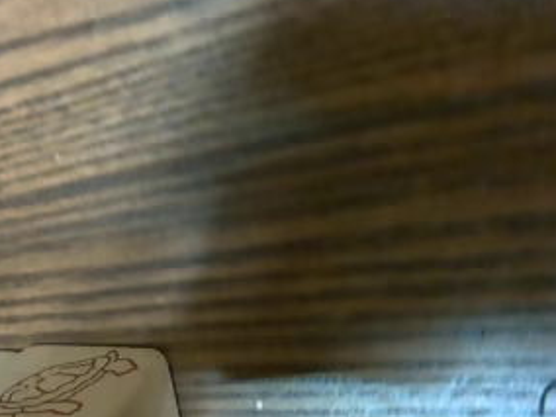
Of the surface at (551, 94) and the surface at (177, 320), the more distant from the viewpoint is the surface at (177, 320).
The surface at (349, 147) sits 9 cm from the camera.
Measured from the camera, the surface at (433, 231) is 9 cm away.
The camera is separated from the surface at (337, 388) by 10 cm.
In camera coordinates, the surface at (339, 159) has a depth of 9 cm.
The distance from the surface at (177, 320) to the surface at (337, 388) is 3 cm.
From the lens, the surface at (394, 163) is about 9 cm away.
